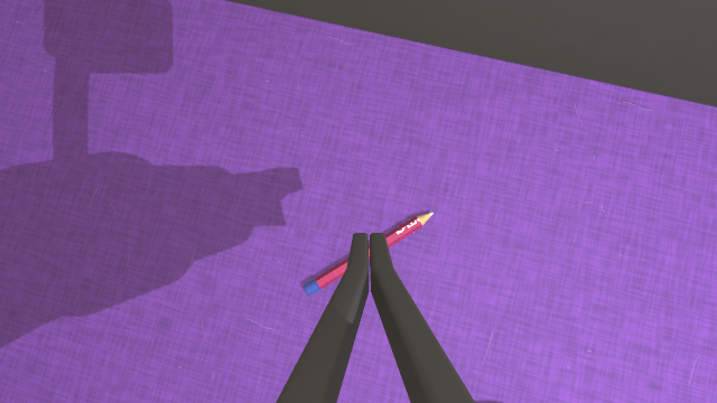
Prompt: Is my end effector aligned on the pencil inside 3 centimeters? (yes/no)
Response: No

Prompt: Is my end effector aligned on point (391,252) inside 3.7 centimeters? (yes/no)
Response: No

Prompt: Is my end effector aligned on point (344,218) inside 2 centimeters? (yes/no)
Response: No

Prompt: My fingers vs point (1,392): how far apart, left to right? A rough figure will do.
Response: 30 centimeters left

